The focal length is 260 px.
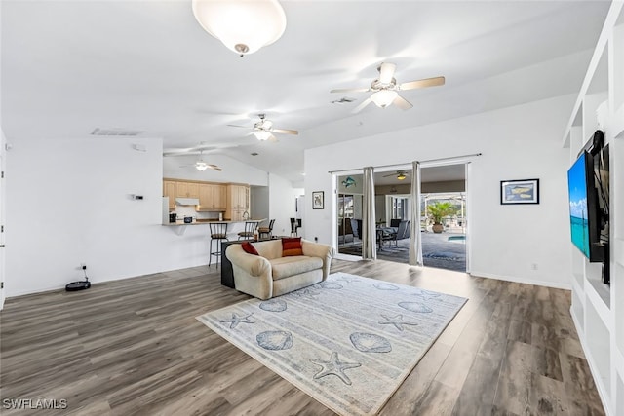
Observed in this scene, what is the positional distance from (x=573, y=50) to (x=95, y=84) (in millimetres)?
5490

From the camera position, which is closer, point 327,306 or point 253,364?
point 253,364

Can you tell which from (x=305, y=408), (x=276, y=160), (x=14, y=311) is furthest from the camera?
(x=276, y=160)

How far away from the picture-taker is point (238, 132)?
19.0 feet

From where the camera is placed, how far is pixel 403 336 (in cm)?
274

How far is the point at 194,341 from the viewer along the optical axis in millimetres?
2680

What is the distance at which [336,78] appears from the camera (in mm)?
3408

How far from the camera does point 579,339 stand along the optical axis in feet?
8.64

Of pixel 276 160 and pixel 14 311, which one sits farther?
pixel 276 160

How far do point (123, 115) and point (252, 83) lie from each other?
203 cm

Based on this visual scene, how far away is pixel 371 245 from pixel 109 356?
5483mm

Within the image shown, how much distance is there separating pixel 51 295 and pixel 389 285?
18.0ft

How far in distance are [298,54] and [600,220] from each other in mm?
2782

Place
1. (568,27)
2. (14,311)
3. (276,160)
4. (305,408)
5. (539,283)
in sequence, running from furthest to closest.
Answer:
1. (276,160)
2. (539,283)
3. (14,311)
4. (568,27)
5. (305,408)

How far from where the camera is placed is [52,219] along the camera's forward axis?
4504 millimetres

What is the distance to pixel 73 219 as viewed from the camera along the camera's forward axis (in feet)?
15.4

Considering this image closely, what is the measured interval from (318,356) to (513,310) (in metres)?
2.74

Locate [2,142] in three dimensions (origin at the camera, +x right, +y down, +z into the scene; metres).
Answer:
(-4.34, -0.91, 3.70)

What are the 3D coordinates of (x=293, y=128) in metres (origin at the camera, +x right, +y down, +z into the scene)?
(-0.42, -1.85, 6.11)

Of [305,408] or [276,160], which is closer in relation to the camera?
[305,408]

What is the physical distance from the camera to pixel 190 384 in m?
2.02

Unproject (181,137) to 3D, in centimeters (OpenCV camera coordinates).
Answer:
(-277, -149, 562)

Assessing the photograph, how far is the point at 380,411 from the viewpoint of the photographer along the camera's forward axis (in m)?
1.74
